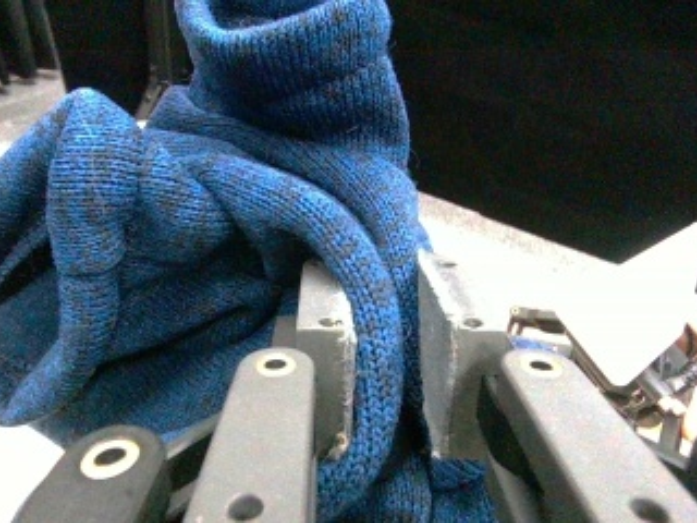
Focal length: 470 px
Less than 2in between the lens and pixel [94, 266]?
No.

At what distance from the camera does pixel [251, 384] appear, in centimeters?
It's about 6.6cm away.

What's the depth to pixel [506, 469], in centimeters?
Its depth is about 7.0cm.

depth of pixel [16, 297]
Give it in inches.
About 4.1in.

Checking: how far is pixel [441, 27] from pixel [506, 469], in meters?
I'd say 0.582m.

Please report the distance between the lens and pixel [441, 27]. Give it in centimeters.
The depth is 55.7cm.

